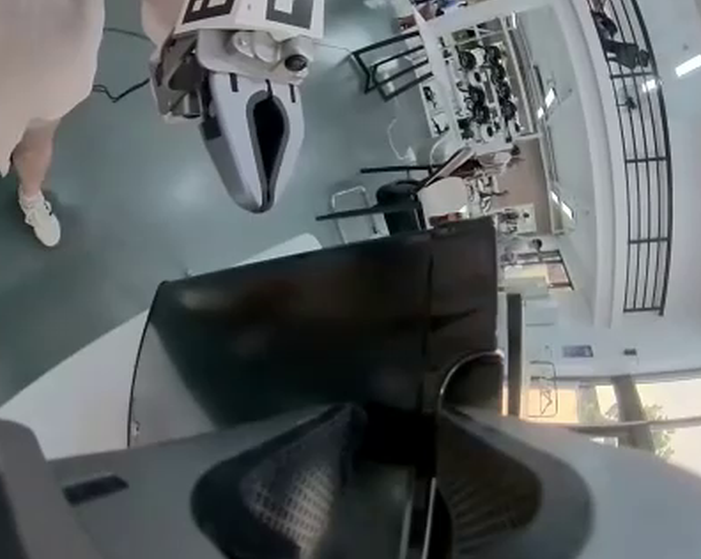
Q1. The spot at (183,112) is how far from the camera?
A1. 197 millimetres

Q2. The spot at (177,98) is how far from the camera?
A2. 189 millimetres

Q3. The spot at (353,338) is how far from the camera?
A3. 116 millimetres

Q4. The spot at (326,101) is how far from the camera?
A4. 1960 millimetres

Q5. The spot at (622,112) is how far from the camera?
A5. 2185 millimetres

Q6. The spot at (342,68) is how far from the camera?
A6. 2120 millimetres

